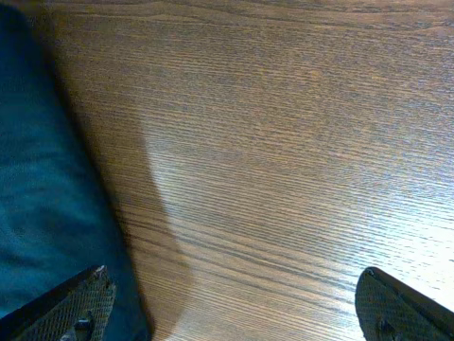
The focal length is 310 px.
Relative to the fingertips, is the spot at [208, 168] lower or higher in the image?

Higher

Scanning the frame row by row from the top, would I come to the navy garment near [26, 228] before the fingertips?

Yes

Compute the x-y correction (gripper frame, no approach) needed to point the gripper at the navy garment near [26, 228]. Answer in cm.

Left 13.5 cm; down 4.6 cm

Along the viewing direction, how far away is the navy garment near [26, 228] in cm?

19.8 cm

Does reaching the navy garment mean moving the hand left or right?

Left

